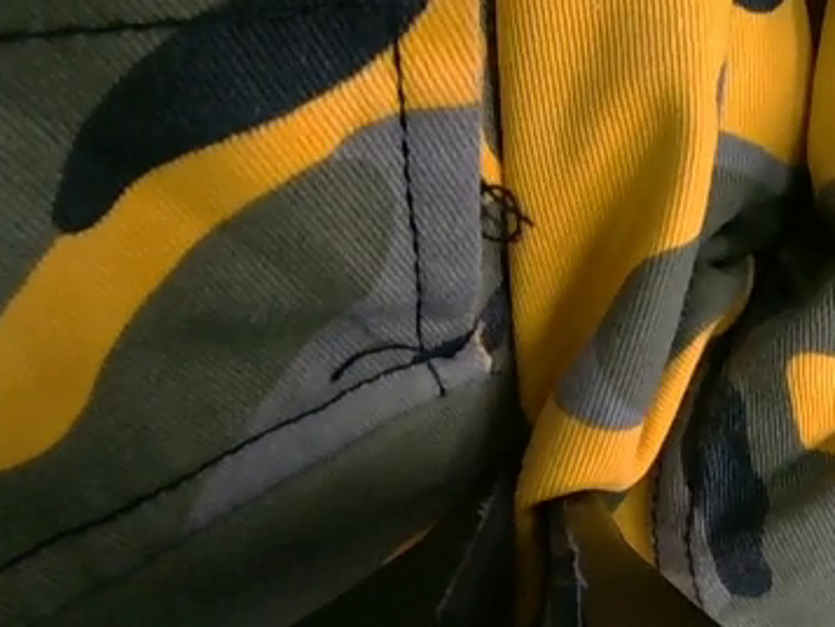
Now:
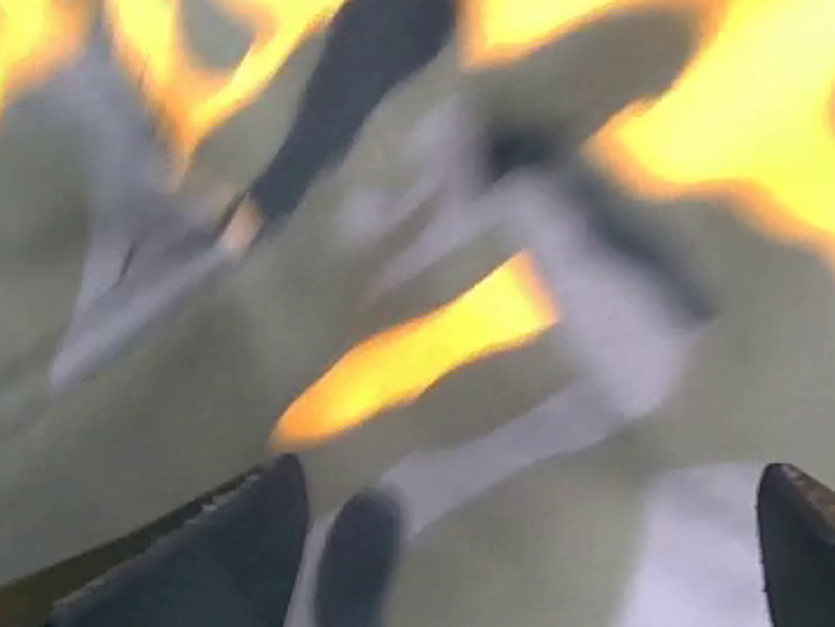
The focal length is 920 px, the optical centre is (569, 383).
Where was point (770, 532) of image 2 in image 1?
on the gripper
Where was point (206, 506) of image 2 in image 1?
on the gripper
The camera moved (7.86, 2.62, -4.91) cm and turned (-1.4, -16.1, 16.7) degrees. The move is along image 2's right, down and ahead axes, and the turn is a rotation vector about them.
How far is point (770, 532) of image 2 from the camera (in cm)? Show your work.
In image 1: it moves with the camera, so can't triangulate
Depth ~ 14.5 cm
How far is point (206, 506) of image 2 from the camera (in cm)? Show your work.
In image 1: it moves with the camera, so can't triangulate
Depth ~ 11.9 cm
